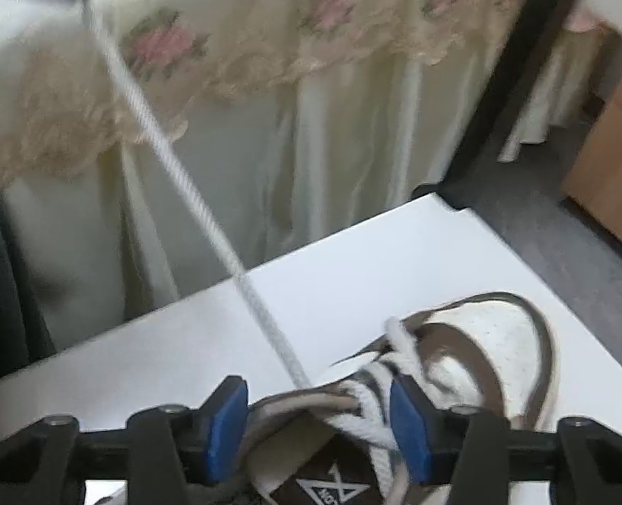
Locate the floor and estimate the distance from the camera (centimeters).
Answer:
(593, 262), 91.8 centimeters

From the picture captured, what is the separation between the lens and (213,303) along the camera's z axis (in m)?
0.312

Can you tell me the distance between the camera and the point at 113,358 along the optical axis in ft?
0.918

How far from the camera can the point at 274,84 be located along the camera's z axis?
42.2cm

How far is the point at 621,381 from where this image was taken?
30.7 cm

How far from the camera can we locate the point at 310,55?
1.379ft

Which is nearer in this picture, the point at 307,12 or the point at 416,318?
the point at 416,318

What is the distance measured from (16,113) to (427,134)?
493mm

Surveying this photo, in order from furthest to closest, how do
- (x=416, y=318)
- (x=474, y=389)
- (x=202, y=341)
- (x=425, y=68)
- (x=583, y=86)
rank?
(x=583, y=86) > (x=425, y=68) > (x=202, y=341) > (x=416, y=318) > (x=474, y=389)

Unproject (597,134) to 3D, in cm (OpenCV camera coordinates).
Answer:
(53.4, -22.3, 84.3)

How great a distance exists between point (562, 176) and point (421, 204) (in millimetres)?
824

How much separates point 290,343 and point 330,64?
26.5cm

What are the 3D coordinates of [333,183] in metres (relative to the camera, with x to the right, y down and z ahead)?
(0.024, -0.075, 0.559)

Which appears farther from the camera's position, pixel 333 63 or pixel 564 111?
pixel 564 111

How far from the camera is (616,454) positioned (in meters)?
0.071

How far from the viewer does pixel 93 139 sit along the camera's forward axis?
0.326 m

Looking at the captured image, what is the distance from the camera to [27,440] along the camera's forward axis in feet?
0.246

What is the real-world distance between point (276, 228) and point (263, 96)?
0.500ft
